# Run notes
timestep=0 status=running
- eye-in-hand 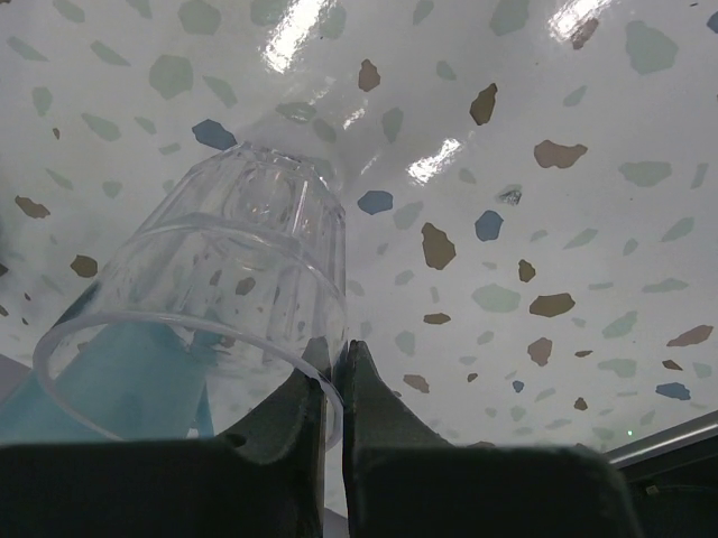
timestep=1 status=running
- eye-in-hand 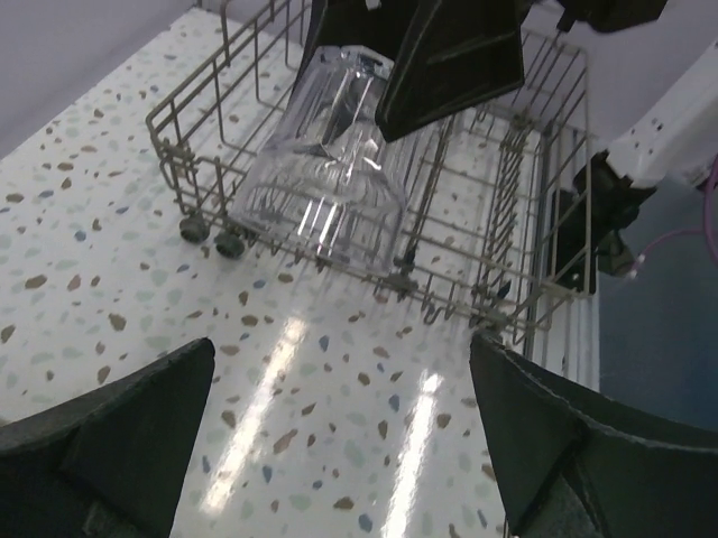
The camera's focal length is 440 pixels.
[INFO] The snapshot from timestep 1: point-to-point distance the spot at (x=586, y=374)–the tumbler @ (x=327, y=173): 19.6 inches
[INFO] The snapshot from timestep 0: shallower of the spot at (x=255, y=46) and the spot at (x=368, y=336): the spot at (x=255, y=46)
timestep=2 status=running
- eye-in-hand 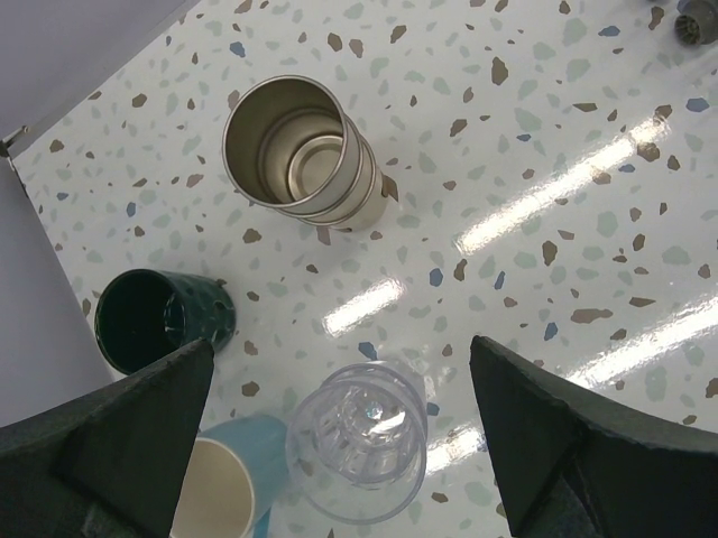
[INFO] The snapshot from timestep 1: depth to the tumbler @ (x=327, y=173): 6.9 inches
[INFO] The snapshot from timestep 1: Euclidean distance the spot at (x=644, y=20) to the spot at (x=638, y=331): 17.3 inches
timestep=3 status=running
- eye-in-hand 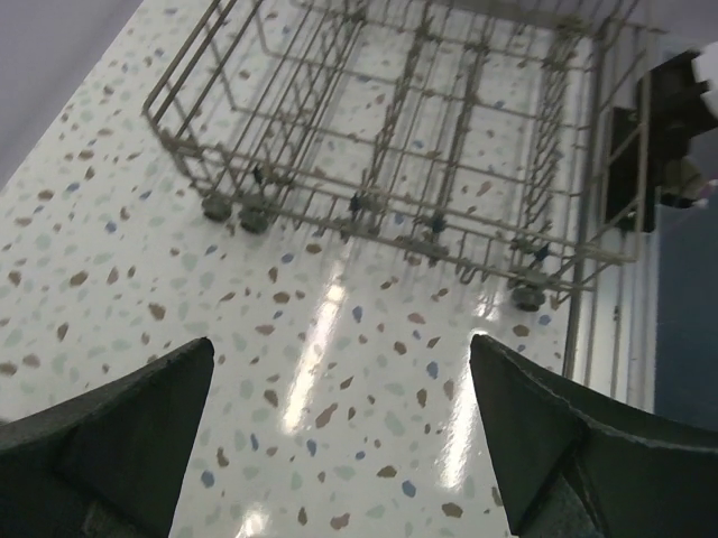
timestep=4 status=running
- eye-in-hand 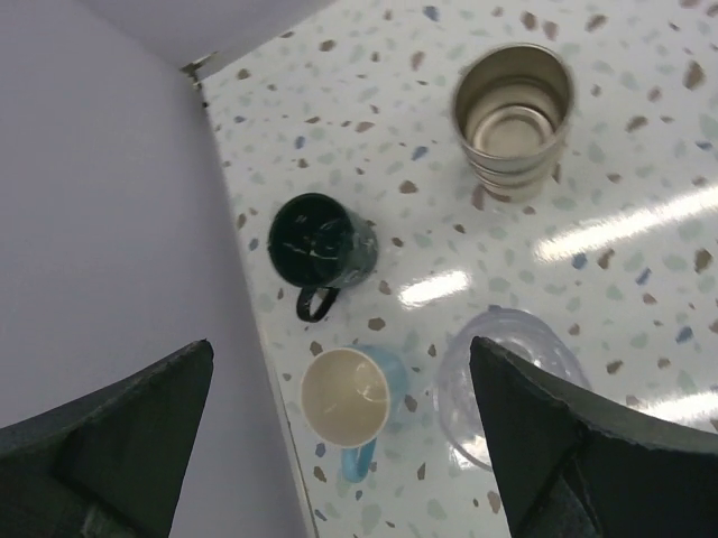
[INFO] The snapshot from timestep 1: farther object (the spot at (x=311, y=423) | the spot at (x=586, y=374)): the spot at (x=586, y=374)
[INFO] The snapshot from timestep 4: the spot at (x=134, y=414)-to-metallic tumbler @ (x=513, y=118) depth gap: 10.0 inches
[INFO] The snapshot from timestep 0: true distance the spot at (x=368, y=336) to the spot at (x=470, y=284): 2.6 inches
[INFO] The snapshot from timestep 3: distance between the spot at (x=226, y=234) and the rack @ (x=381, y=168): 8.5 inches
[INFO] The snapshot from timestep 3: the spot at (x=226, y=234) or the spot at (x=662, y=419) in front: the spot at (x=662, y=419)
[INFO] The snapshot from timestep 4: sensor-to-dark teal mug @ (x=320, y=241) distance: 19.1 inches
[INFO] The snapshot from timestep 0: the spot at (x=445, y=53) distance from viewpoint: 6.1 inches
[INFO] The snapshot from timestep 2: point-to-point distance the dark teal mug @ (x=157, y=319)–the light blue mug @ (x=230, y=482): 6.9 inches
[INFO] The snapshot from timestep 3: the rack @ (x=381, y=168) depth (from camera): 22.7 inches
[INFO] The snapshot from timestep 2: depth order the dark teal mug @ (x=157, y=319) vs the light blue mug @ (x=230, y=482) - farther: the dark teal mug
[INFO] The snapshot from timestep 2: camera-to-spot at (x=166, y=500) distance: 4.4 inches
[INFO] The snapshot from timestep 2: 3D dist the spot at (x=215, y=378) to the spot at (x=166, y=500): 13.1 inches
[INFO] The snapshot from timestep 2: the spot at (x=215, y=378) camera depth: 16.8 inches
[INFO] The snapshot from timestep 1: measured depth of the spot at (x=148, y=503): 4.0 inches
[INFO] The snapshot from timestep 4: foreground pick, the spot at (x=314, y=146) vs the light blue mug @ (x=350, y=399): the light blue mug @ (x=350, y=399)
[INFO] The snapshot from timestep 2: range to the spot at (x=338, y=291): 15.9 inches
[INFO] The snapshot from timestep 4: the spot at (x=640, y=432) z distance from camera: 2.8 inches
